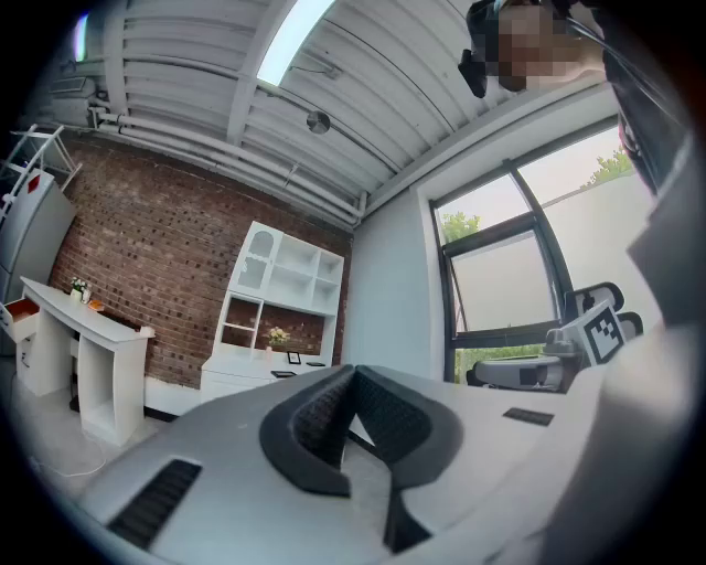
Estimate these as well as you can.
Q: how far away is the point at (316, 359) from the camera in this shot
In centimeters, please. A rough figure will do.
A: 157 centimeters
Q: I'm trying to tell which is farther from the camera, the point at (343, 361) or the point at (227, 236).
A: the point at (343, 361)
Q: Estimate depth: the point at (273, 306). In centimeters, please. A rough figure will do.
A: 154 centimeters
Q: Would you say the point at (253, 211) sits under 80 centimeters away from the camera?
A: no
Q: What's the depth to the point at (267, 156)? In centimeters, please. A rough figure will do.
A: 157 centimeters
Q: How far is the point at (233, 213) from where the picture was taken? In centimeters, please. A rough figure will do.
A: 146 centimeters
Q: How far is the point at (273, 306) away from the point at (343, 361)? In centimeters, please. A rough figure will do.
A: 98 centimeters
